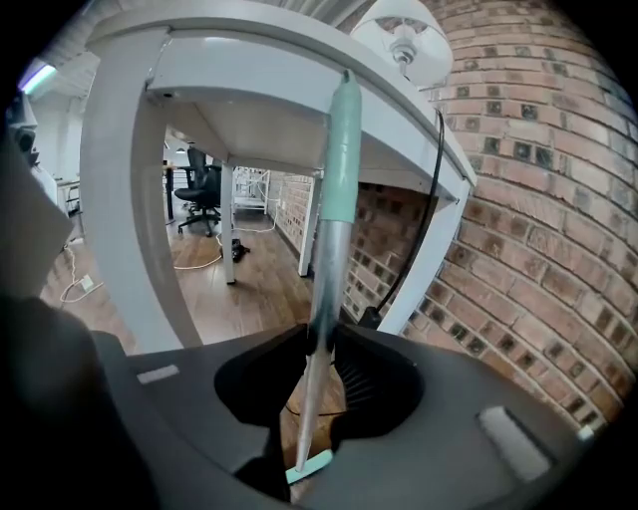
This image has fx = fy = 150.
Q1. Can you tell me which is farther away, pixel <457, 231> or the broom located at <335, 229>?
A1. pixel <457, 231>

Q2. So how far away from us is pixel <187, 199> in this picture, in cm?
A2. 120.8 centimetres

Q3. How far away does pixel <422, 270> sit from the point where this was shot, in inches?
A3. 13.1 inches

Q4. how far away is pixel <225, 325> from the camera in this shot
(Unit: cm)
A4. 59.4 centimetres

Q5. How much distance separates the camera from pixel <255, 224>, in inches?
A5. 80.1 inches

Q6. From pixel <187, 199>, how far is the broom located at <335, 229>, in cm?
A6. 185.4 centimetres

